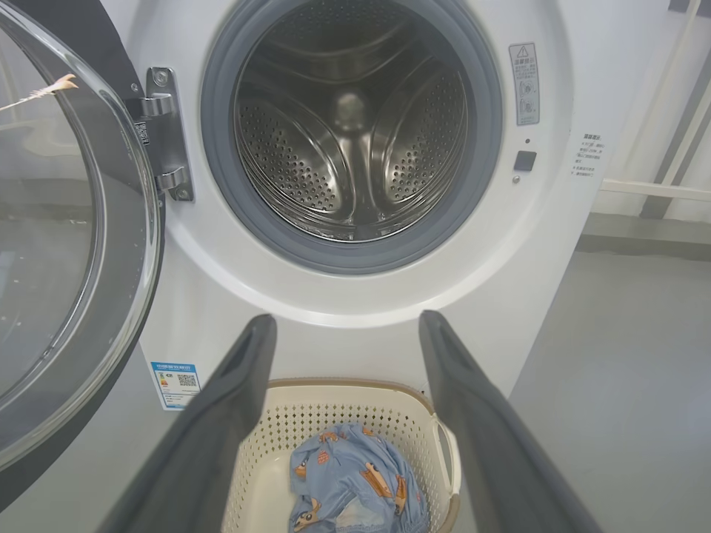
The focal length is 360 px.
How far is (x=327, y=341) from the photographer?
1.691 ft

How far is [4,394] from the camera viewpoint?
0.225 meters

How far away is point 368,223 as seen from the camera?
1.534 feet

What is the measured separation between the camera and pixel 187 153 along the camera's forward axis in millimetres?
384

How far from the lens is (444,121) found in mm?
394

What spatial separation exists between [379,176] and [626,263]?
1.159 metres

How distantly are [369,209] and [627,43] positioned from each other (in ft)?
1.018

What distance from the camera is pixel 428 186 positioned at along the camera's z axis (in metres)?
0.442

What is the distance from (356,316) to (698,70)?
1420 mm

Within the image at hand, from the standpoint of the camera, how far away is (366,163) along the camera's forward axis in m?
0.438

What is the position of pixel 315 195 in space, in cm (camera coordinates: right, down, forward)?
(-5.0, -8.8, 45.3)

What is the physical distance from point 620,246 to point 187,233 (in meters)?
1.387

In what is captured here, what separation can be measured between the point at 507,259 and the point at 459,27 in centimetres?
26.4

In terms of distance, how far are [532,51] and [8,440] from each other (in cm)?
48.6

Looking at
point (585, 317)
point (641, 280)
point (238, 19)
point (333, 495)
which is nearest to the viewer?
point (238, 19)

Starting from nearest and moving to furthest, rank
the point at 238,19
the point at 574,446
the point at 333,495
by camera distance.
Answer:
the point at 238,19 < the point at 333,495 < the point at 574,446

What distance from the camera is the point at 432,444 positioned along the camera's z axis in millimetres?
471

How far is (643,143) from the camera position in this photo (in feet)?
3.990

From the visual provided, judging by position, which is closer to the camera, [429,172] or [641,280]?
[429,172]

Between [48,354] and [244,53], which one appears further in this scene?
[244,53]

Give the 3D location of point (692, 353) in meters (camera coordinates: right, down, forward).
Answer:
(0.784, 0.203, 0.820)

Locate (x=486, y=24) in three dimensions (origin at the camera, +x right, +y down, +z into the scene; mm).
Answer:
(124, -230, 334)

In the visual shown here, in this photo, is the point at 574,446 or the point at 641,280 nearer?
the point at 574,446
